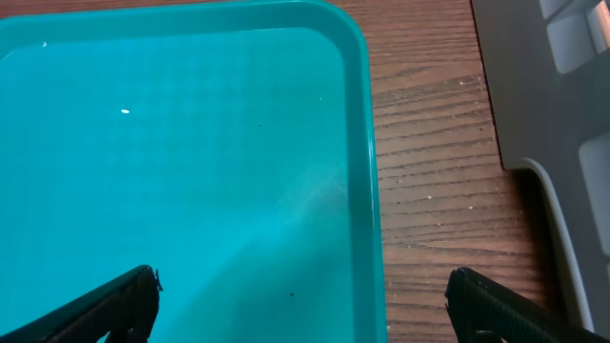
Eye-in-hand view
Q: Quick sanity check: is the teal tray at pixel column 187, row 138 closer than 7 cm to the end effector tips?
A: no
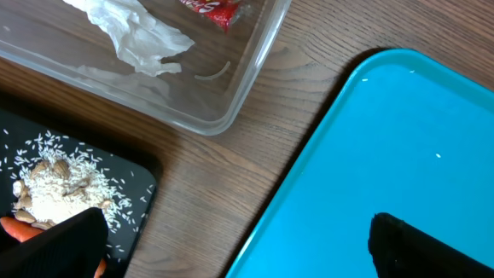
Q: Quick sanity check: is the black tray at pixel column 0, row 115 closer than 60 cm to the end effector tips?
A: yes
